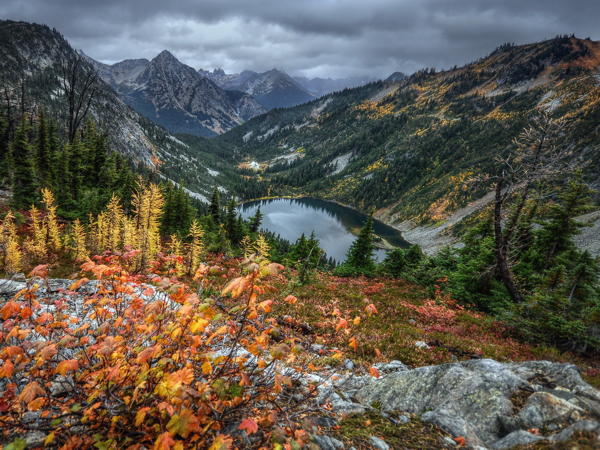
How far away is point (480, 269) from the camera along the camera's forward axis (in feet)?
53.6

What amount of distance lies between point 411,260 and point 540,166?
9.20 metres

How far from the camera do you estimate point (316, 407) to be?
4694mm

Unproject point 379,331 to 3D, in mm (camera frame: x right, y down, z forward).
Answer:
(2926, 4155, 10975)

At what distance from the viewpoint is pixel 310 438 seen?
356 cm

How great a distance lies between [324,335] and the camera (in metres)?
9.35

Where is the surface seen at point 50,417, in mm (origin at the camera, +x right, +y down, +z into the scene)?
(-3404, 2626, 3234)

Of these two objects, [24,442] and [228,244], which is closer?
[24,442]

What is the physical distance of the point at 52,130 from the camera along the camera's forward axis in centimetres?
3146

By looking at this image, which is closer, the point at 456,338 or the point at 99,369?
the point at 99,369

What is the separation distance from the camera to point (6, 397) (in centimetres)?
312

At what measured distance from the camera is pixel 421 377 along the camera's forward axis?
248 inches

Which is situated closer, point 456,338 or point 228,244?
point 456,338

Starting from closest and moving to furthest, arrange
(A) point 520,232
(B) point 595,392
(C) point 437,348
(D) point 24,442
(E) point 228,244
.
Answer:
(D) point 24,442
(B) point 595,392
(C) point 437,348
(A) point 520,232
(E) point 228,244

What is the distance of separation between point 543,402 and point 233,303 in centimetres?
646

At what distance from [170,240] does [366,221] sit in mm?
23683

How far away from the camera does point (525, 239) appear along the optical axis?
23.7m

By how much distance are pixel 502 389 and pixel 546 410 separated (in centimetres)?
92

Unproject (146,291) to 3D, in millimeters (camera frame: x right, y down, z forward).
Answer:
(-4017, 1730, 6467)

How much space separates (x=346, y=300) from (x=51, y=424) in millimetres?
13205

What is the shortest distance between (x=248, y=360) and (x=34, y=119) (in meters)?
68.8

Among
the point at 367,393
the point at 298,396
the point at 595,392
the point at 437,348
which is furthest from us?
the point at 437,348

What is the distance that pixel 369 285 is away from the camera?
1842cm
